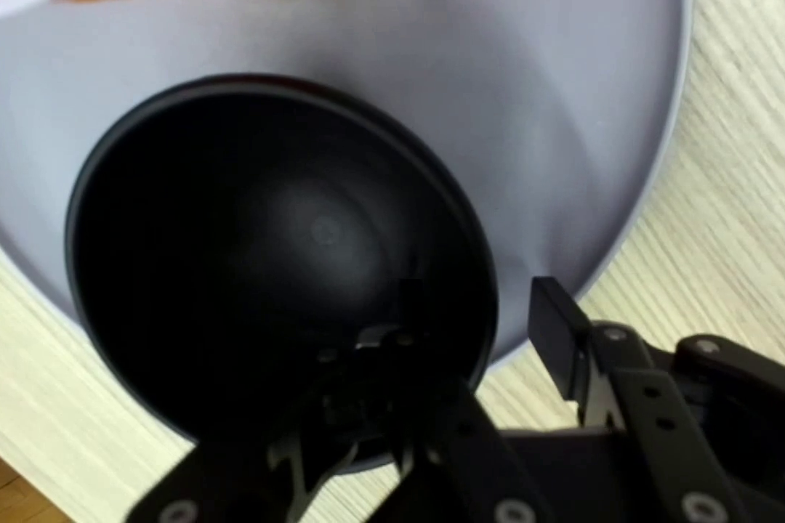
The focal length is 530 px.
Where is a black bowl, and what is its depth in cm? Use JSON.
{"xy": [265, 202], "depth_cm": 18.1}
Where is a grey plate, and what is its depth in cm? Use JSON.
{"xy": [530, 84], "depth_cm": 17.0}
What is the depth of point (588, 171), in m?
0.175
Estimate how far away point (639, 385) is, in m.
0.102
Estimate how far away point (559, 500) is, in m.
0.084
